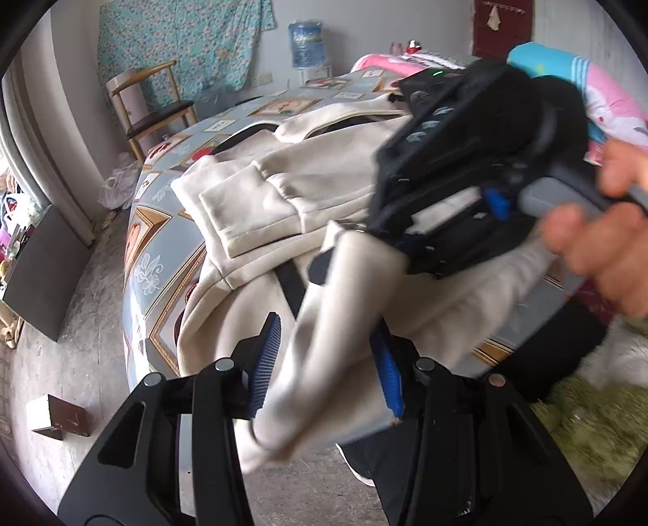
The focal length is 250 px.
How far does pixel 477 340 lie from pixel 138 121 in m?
1.728

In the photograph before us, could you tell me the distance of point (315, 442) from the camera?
4.36 inches

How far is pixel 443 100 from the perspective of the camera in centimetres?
7.1

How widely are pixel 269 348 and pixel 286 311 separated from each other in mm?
64

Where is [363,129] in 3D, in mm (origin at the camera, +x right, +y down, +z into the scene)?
(50, -170, 298)

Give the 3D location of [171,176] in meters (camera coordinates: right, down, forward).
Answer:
(-0.238, -0.125, 0.315)

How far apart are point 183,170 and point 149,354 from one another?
28.0 centimetres

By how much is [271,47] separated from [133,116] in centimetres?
111.4

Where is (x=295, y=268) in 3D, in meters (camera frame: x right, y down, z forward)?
(-0.022, 0.008, 0.177)

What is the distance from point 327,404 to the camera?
0.116m

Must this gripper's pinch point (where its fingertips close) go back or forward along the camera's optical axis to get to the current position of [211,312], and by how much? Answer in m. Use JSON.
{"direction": "forward", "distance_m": 0.030}

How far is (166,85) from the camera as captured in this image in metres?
1.183

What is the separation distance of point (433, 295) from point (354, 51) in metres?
2.287

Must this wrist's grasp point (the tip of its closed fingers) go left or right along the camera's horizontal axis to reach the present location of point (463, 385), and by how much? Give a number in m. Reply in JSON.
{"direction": "right", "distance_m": 0.048}

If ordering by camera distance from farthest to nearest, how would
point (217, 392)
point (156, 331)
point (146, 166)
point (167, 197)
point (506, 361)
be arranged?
1. point (146, 166)
2. point (167, 197)
3. point (156, 331)
4. point (506, 361)
5. point (217, 392)

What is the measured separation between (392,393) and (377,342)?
0.093 feet

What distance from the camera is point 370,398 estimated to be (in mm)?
116

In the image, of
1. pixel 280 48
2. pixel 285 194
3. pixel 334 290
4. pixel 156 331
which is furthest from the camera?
pixel 280 48

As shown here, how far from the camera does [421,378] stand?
2.83 inches

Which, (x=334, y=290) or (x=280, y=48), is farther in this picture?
(x=280, y=48)

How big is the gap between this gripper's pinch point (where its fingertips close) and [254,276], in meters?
0.069

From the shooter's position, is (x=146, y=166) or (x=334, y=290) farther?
(x=146, y=166)

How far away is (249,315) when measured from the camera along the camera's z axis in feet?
0.515

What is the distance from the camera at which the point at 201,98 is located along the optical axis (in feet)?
4.231

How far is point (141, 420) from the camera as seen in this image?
5.0 centimetres

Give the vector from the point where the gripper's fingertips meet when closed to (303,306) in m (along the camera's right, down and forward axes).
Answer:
(-0.013, -0.005, 0.020)

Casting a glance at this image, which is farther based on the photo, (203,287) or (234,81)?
(234,81)
